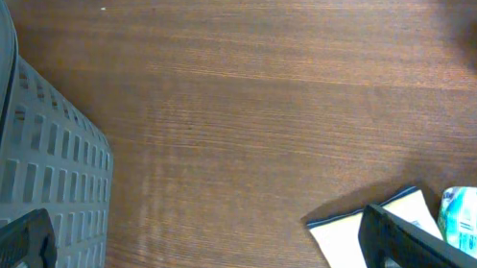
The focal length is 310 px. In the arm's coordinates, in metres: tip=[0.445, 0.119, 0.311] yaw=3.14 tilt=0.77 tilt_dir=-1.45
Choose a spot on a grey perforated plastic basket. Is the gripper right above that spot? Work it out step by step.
Grey perforated plastic basket: at (6, 153)
Where the gripper would land: (236, 215)
Offset right in the picture: about -0.132 m
Offset up in the picture: about 0.036 m
Picture right, in the arm's axes = (cos(yaw), sin(yaw)) = (cos(3.14), sin(3.14)) = (-1.000, 0.002)
Picture up, in the arm's axes = (-sin(yaw), cos(yaw)) = (-0.002, -1.000)
Move = offset right * picture right + offset up * picture up = -0.132 * (-1.000, 0.002) + 0.036 * (-0.002, -1.000) = (0.132, -0.036) m
New position = tip + move = (0.445, 0.119) + (0.132, -0.036) = (0.577, 0.083) m
Length of the move = sqrt(0.132^2 + (-0.036)^2) = 0.137 m
Lined up (within 0.02 m)? 0.137 >= 0.02, so no
